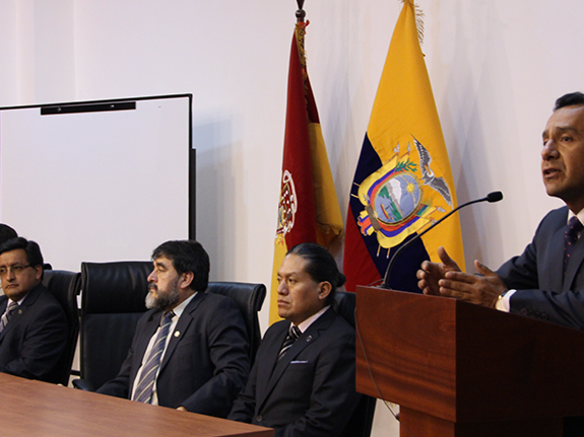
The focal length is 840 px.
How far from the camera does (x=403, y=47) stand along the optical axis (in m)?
3.68

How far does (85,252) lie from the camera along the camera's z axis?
17.1ft

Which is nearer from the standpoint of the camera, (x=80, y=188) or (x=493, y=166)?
(x=493, y=166)

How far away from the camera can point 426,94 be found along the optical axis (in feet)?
11.9

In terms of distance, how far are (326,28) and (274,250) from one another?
1.22 metres

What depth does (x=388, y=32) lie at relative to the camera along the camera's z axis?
13.6 ft

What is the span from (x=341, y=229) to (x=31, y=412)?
208 cm

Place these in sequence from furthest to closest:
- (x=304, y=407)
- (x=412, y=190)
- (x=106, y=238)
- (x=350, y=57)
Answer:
(x=106, y=238) > (x=350, y=57) > (x=412, y=190) > (x=304, y=407)

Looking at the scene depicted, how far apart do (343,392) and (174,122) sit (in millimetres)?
2547

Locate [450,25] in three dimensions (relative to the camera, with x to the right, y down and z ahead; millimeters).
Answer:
(716, -875, 3840)

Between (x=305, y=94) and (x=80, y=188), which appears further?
(x=80, y=188)

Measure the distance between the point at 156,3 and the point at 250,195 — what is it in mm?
1498

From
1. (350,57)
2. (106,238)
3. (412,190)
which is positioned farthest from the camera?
(106,238)

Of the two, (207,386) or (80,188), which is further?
(80,188)

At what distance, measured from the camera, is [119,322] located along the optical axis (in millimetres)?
3898

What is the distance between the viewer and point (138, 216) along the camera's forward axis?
502 cm

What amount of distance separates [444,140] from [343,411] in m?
1.46

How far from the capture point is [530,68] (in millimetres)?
3494

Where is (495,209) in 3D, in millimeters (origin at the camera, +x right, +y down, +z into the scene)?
(867, -40, 3647)

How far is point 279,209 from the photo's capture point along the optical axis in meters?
4.18

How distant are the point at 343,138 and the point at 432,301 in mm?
2719

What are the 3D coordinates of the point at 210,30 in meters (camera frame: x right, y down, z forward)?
(-0.50, -1.15, 5.09)

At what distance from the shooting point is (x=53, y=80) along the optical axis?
19.3 feet
